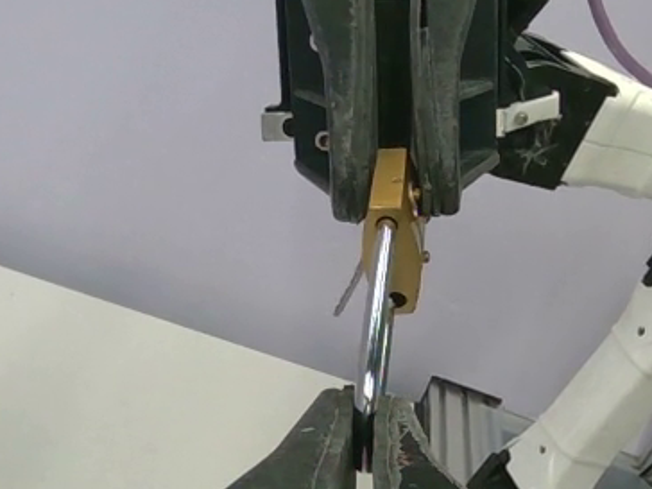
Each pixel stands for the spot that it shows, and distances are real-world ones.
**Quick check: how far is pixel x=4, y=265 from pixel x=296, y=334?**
That's roughly 34.3 cm.

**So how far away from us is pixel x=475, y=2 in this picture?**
About 19.6 cm from the camera.

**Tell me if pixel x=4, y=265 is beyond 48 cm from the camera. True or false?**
True

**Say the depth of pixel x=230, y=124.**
It's 82.3 cm away.

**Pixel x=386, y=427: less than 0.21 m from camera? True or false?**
True

